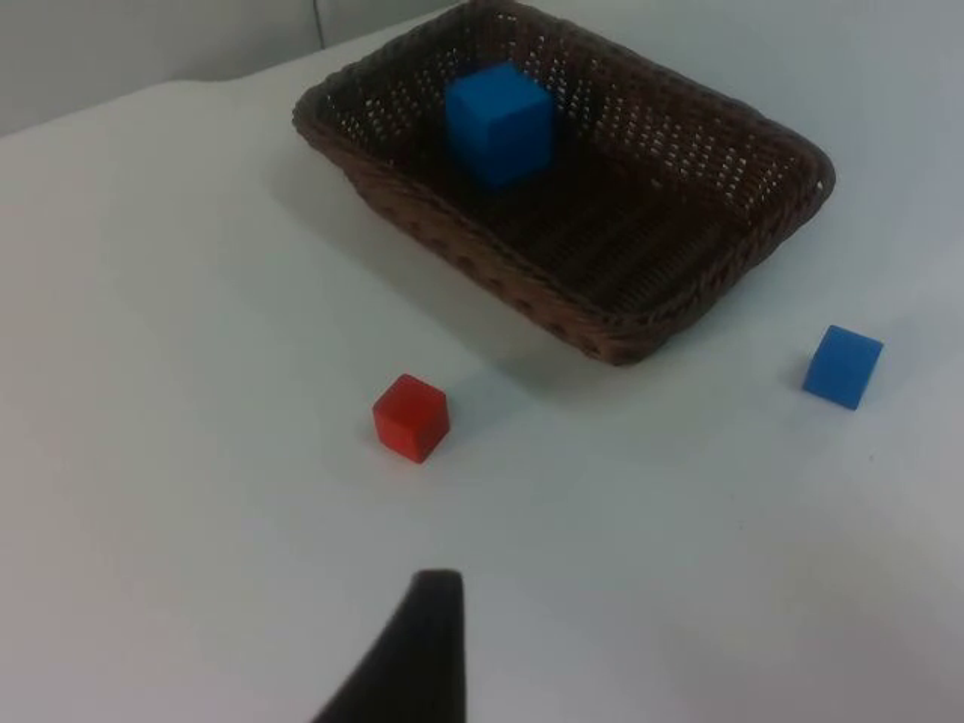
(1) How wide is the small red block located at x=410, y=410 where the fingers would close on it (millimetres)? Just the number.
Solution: 38
